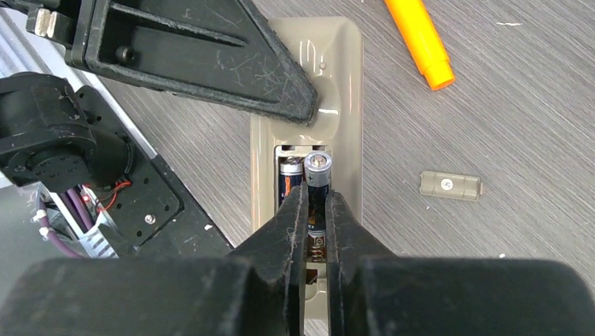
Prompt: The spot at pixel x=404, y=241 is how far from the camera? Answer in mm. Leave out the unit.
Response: 356

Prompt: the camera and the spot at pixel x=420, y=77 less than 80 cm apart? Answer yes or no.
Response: yes

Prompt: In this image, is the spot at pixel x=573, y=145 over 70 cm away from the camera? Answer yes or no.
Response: no

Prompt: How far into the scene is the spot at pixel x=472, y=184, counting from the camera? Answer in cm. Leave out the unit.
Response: 34.9

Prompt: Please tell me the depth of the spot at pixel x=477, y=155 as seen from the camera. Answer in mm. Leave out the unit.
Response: 354

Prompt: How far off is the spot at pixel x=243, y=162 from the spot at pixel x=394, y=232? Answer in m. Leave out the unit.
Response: 0.174

